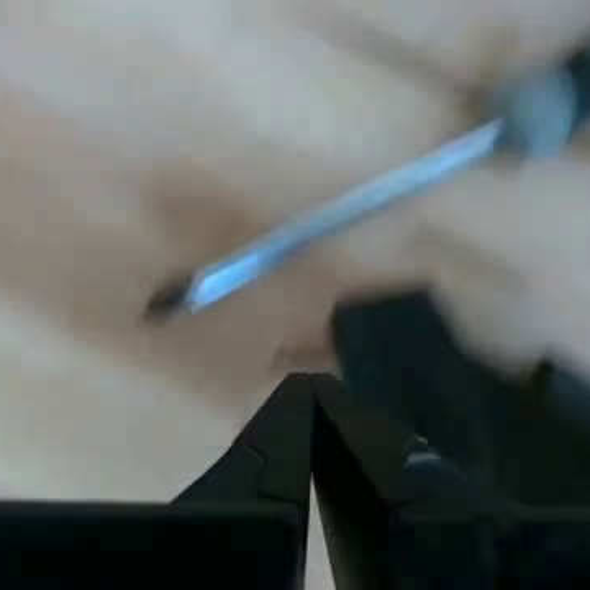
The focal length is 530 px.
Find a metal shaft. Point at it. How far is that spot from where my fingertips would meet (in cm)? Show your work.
Where the fingertips would meet: pixel (311, 388), depth ≈ 10.9 cm
Metal shaft: pixel (200, 289), depth ≈ 13.7 cm
Forward = object depth - fingertip depth = 13.7 - 10.9 = 2.8 cm
Right of the fingertips ≈ -2.6 cm
Down from the fingertips ≈ -2.1 cm
Distance = √(forward² + right² + down²) = √(2.8² + (-2.6)² + (-2.1)²) = 4.4 cm
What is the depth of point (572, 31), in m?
0.14
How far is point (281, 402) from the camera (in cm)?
8.8
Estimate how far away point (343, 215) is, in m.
0.14
